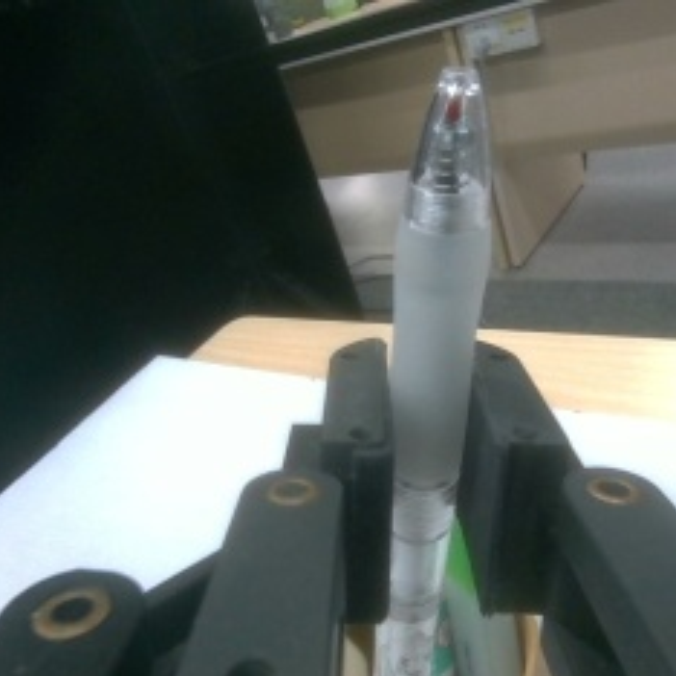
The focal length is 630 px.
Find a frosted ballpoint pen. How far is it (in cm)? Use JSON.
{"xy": [443, 258], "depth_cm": 7.6}
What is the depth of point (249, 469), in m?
0.41
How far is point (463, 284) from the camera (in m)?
0.08
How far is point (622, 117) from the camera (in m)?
1.43
